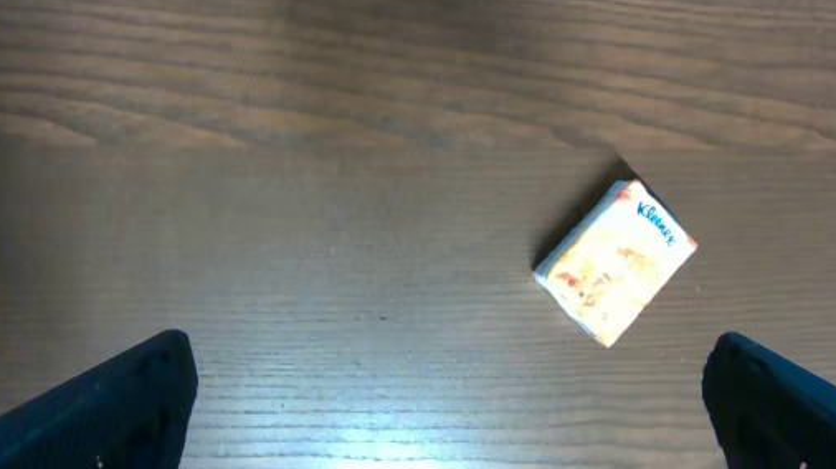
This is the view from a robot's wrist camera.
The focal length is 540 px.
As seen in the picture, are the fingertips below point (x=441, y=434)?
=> No
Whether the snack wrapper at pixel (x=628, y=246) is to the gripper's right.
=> Yes
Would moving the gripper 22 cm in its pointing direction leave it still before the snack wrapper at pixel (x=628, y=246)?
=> No
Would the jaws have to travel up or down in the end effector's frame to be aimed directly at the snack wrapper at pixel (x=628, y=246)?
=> Down
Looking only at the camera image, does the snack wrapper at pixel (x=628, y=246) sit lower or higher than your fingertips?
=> Higher
